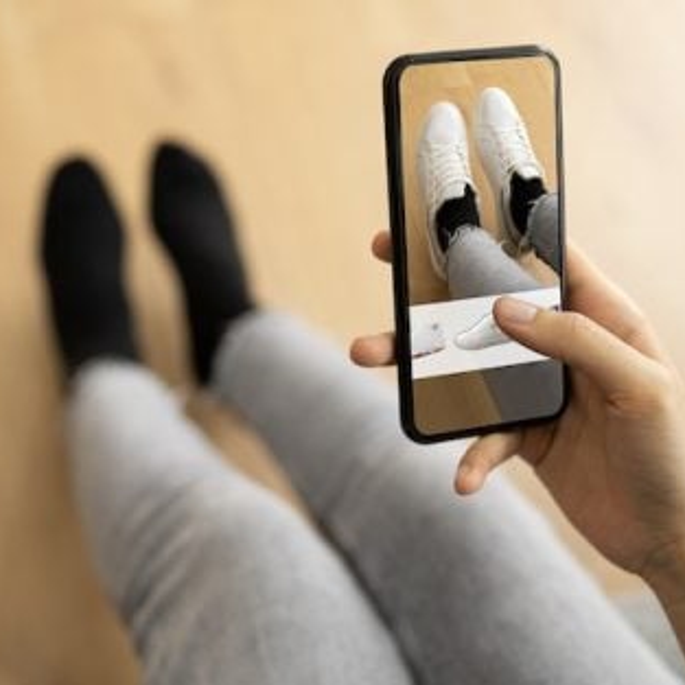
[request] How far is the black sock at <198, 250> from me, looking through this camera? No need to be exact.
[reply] 1.4 m
